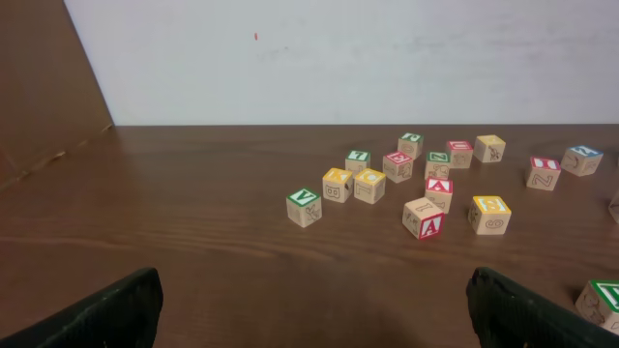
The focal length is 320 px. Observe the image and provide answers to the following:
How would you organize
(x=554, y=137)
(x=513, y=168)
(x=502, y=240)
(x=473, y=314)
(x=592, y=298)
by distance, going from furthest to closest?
(x=554, y=137), (x=513, y=168), (x=502, y=240), (x=592, y=298), (x=473, y=314)

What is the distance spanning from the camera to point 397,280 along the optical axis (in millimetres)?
293

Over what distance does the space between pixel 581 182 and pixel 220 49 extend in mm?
600

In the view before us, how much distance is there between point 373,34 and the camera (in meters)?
0.528

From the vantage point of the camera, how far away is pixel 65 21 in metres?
0.574

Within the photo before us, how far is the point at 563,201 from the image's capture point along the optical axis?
376 millimetres

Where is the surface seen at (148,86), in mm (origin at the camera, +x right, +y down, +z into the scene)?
(-331, -178, 632)

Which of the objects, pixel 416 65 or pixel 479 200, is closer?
pixel 479 200

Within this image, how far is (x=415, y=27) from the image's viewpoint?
1.689ft

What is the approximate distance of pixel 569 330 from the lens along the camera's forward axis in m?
0.060

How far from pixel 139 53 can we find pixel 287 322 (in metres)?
0.582

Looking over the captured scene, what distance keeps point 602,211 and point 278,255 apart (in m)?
0.372

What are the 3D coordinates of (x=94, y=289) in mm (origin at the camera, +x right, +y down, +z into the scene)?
(-214, 113, 305)

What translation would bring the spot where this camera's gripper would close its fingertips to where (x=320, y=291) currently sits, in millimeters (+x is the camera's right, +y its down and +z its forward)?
(9, 74, 193)

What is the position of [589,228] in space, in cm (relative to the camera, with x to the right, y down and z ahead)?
(30.0, 5.8, 33.5)

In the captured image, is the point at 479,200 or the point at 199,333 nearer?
the point at 199,333

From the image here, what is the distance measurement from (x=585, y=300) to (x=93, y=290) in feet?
1.432

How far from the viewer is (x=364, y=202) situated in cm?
39.9

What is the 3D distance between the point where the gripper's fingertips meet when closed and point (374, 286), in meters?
0.214

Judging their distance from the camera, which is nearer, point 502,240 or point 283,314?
point 283,314

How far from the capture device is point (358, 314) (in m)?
0.266

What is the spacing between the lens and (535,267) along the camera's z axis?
0.973 ft

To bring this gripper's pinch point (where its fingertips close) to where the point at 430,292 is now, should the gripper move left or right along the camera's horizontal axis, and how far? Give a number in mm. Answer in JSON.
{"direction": "right", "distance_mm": 108}

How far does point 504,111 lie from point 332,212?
0.402 m

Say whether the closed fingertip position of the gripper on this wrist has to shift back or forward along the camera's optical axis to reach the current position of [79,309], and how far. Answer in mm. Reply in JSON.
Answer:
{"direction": "back", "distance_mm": 27}

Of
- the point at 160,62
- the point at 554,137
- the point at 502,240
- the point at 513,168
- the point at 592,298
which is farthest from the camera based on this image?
the point at 160,62

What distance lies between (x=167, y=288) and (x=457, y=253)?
0.288m
